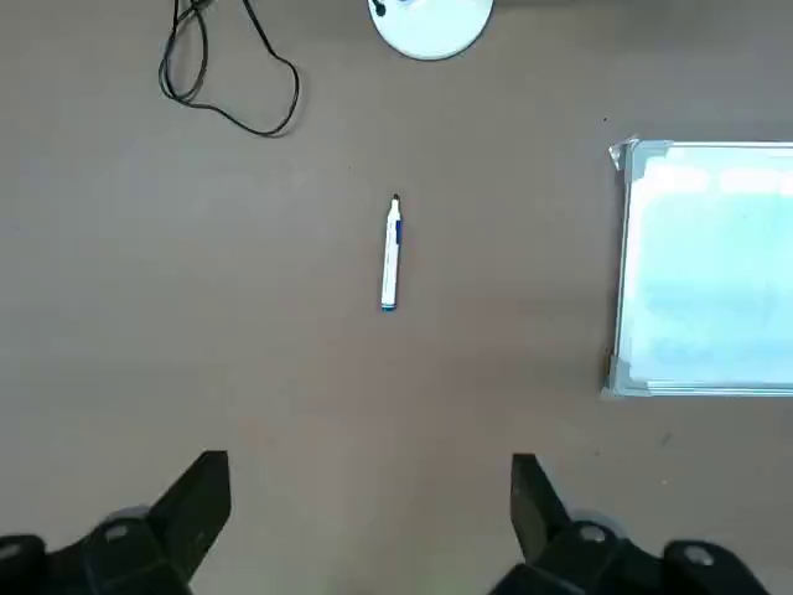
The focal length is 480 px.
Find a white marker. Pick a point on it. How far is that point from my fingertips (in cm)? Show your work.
Where the fingertips would meet: at (373, 460), depth ≈ 15.6 cm
White marker: at (394, 217), depth ≈ 56.3 cm
Ahead = object depth - fingertip depth = 56.3 - 15.6 = 40.7 cm
Right of the fingertips ≈ 0.4 cm
Down from the fingertips ≈ -15.2 cm
Total distance = √(ahead² + right² + down²) = √(40.7² + 0.4² + (-15.2)²) = 43.4 cm
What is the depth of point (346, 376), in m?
0.595
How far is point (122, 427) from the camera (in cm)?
61.5
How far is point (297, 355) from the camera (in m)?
0.594
